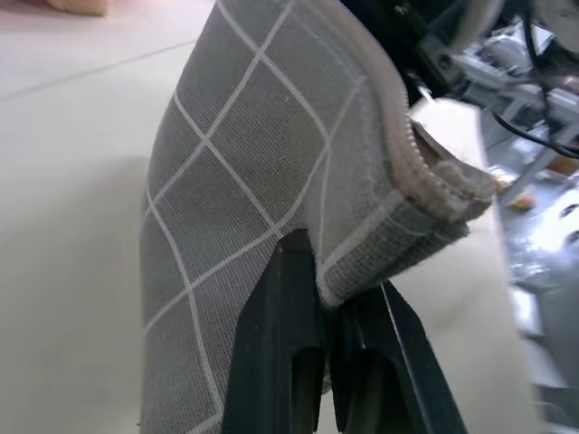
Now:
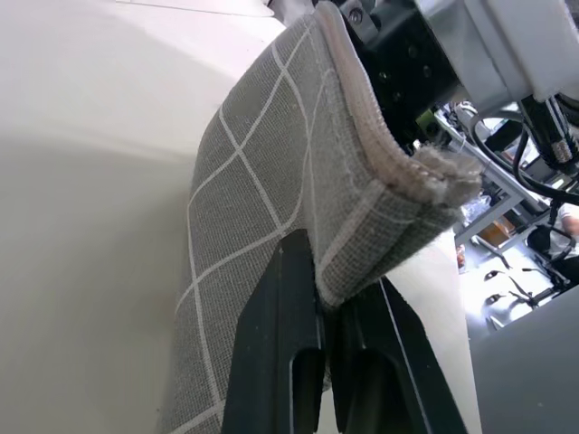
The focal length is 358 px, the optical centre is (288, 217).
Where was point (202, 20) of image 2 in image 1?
hidden
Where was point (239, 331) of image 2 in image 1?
on the gripper
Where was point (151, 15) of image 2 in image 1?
[140, 77]
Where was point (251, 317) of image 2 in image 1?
on the gripper
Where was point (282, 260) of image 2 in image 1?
on the gripper
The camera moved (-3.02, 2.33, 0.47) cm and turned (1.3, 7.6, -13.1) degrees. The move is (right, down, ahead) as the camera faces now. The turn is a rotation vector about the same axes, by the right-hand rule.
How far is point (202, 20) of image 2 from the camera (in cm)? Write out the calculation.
Match in image 1: hidden, so can't triangulate
Depth by eye ≈ 40.0 cm
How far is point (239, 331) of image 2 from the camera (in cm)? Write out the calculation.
Match in image 1: it moves with the camera, so can't triangulate
Depth by eye ≈ 6.2 cm
